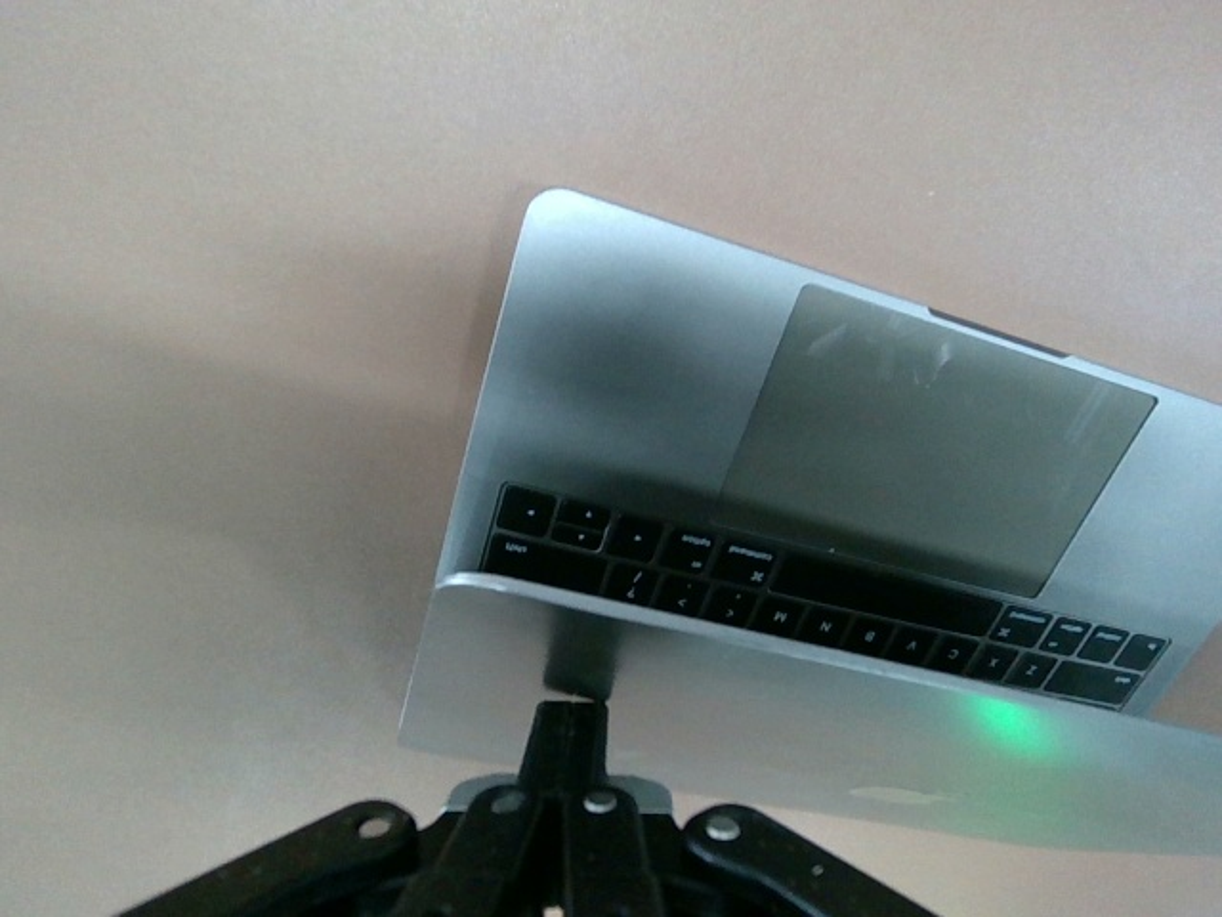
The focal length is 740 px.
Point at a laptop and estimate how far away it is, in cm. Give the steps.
Pixel: (871, 554)
Edge pixels: (807, 807), (898, 299)
Size in pixels = √((898 - 807)² + (807 - 299)²) = 516 px
Physical size ≈ 16.8 cm
Distance = focal length · physical size / size in pixels = 740 · 16.8 / 516 = 24.1 cm
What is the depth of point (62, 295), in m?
0.209
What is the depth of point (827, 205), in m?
0.217
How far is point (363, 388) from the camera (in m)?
0.228
